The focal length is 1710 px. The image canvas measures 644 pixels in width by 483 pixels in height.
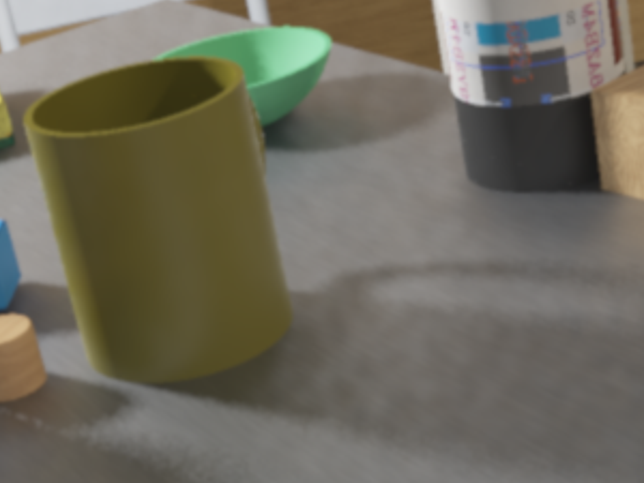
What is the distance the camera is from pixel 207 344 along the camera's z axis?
2.075ft

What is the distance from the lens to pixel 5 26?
2567 millimetres

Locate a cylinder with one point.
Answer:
[3, 359]

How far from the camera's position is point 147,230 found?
2.010ft

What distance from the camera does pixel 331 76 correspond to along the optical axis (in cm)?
95.0

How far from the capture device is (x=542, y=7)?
709 mm

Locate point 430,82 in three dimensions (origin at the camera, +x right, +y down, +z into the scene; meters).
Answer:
(0.057, -0.084, 0.907)

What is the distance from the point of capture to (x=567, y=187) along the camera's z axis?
2.428 ft

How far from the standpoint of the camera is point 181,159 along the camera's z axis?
0.61 meters

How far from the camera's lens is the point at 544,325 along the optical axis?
62.5 cm
